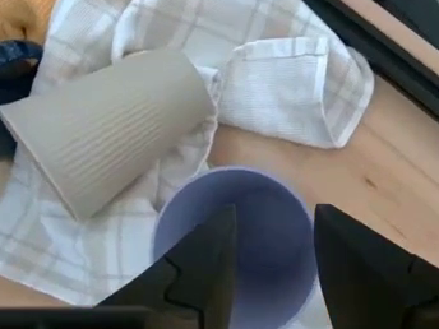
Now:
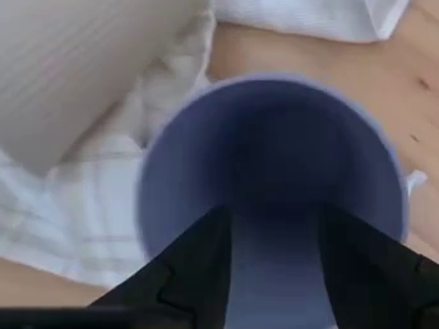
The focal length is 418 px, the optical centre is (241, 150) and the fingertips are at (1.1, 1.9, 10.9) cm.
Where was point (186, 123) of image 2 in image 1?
[190, 195]
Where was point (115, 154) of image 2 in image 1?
[135, 213]
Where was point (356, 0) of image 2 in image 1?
[318, 118]
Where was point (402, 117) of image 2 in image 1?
[353, 206]
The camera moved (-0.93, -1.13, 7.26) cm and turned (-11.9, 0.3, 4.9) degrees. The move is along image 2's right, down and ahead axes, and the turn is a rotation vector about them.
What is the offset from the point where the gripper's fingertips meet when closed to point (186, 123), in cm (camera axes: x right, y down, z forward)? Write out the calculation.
Same point in image 1: (190, 195)
Lens distortion: small, but there's too little parallax to triangulate reliably
Estimated depth ≈ 12.4 cm
Right of the camera = (x − centre x) × depth / focal length = (186 − 241) × 12.4 / 418 = -1.6 cm
Down from the camera = (y − centre y) × depth / focal length = (123 − 150) × 12.4 / 418 = -0.8 cm
Offset = (right, down, depth) − fingertips = (-1.6, -0.8, 12.4) − (1.1, 1.9, 10.9) = (-2.7, -2.7, 1.5) cm
Between the fingers? no
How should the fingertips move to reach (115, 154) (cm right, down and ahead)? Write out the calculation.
Same point in image 1: (135, 213)
Lens distortion: small
With the camera's turn undone = (135, 213) rotated by (11.9, -0.3, -4.9) degrees = (136, 135)
Shift in x = 136 − 115 = 21 px
Pixels from centre = 136 − 241 = -105 px
Depth = (focal length × move right − pixels from centre × move ahead) / shift = (418 × (-0.93) − (-105) × 7.26) / 21 = (-388.74 − (-762.3)) / 21 = 373.56 / 21 = 17.8 cm
Right of the camera = (x − centre x) × depth / focal length = (115 − 241) × 17.8 / 418 = -5.4 cm
Down from the camera = (y − centre y) × depth / focal length = (154 − 150) × 17.8 / 418 = 0.2 cm
Offset = (right, down, depth) − fingertips = (-5.4, 0.2, 17.8) − (1.1, 1.9, 10.9) = (-6.5, -1.7, 6.9) cm
Between the fingers? no
